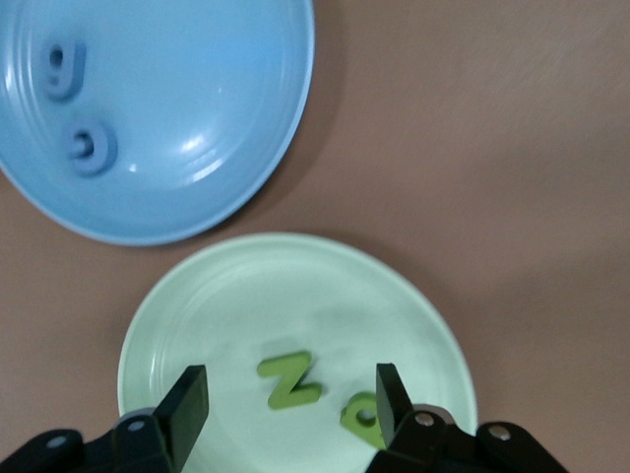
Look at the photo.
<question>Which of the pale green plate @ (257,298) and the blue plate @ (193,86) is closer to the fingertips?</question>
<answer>pale green plate</answer>
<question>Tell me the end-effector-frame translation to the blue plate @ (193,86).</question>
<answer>2.3 inches to the left, 5.5 inches up, 2.7 inches forward</answer>
